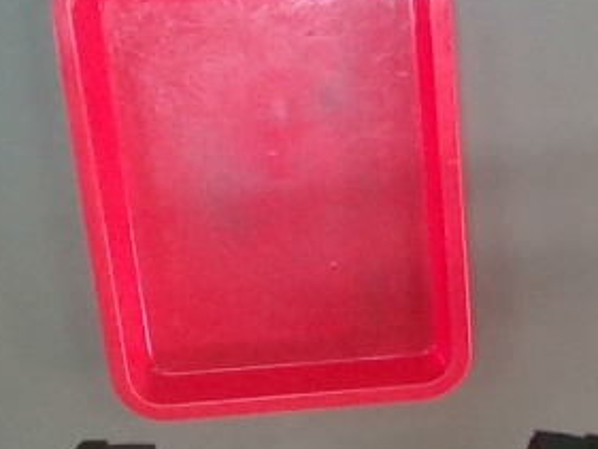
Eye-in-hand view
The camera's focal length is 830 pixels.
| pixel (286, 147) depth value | 0.597 m |
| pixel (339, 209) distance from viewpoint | 0.605 m |
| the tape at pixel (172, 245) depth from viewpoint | no tape in view |
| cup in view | no |
